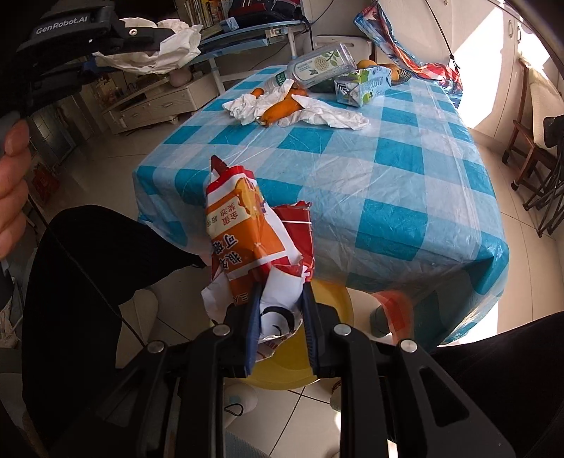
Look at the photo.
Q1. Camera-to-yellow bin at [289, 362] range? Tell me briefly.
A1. Roughly 43.5 centimeters from the viewpoint.

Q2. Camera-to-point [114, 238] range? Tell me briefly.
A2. Roughly 28.0 centimeters from the viewpoint.

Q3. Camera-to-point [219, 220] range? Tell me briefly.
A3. Roughly 12.7 centimeters from the viewpoint.

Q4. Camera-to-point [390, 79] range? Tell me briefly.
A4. Roughly 27.2 centimeters from the viewpoint.

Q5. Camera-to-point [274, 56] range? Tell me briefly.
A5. Roughly 106.0 centimeters from the viewpoint.

